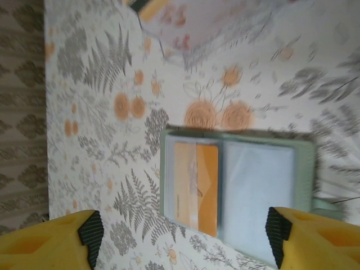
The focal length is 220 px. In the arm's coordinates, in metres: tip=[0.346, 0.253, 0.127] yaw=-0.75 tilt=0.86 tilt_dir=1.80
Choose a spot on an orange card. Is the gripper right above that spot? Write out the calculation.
Orange card: pixel (194, 185)
Going straight down, the gripper lands at: (275, 180)
Error right in the image: about -0.076 m
Error up in the image: about -0.015 m
Image right, in the arm's axes = (cos(yaw), sin(yaw)) = (cos(-0.75), sin(-0.75)) = (0.732, -0.682)
Image up, in the arm's axes = (-sin(yaw), cos(yaw)) = (0.682, 0.732)
Move = error right * image right + error up * image up = -0.076 * (0.732, -0.682) + (-0.015) * (0.682, 0.732) = (-0.066, 0.041) m
Goal = tip + move = (0.346, 0.253) + (-0.066, 0.041) = (0.280, 0.294) m
Distance to move = sqrt((-0.066)^2 + 0.041^2) = 0.078 m
Lined up (within 0.02 m)? 0.078 >= 0.02, so no
